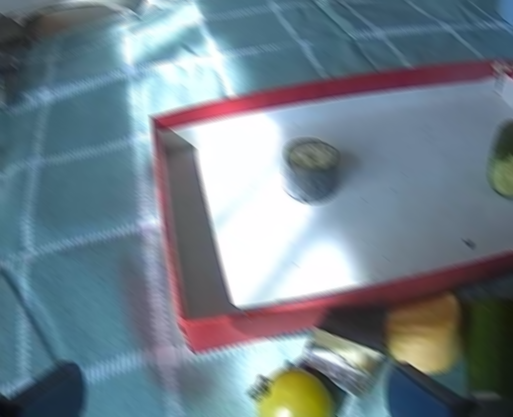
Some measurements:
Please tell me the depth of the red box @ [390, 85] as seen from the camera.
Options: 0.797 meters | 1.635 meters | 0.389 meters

0.389 meters

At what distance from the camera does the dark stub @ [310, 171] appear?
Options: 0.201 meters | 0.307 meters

0.307 meters

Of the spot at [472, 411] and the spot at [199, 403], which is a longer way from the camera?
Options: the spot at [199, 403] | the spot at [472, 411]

the spot at [199, 403]

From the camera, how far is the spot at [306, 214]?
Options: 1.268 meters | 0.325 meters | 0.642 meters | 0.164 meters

0.325 meters

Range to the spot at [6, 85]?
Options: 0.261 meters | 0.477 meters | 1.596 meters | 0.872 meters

0.477 meters

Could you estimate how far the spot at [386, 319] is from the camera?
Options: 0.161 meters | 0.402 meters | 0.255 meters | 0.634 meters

0.255 meters

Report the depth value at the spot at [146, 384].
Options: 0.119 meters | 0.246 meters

0.246 meters

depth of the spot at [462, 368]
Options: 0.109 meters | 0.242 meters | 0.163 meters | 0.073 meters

0.242 meters

